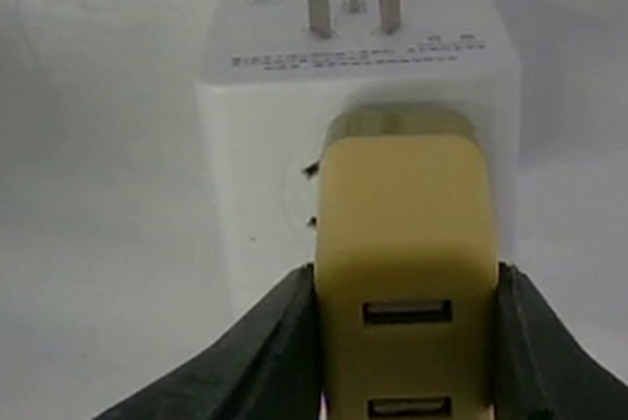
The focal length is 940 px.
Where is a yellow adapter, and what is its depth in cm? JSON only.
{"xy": [403, 219], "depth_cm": 13.5}
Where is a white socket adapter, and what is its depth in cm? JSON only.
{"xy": [291, 58], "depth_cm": 16.8}
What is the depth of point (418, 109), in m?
0.16
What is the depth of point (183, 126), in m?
0.23
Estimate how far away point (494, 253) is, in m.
0.13
